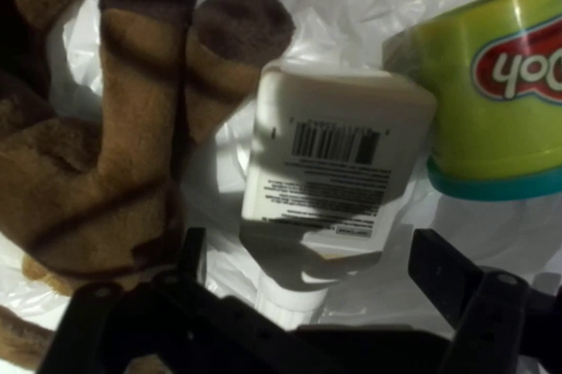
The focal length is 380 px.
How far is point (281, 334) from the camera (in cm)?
8.5
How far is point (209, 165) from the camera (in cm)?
16.0
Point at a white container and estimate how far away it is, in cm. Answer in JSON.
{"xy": [343, 118], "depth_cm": 11.6}
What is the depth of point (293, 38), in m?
0.136
